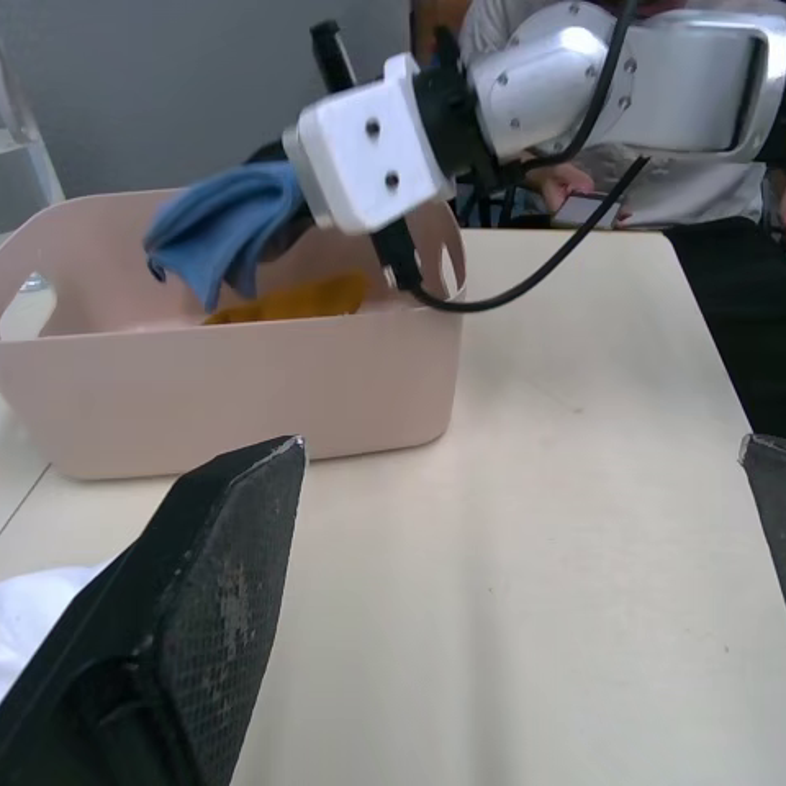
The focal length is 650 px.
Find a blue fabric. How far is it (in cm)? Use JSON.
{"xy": [207, 238], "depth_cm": 31.3}
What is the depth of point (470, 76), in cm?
24.9
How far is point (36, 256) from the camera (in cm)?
36.7
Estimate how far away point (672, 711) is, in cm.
25.2
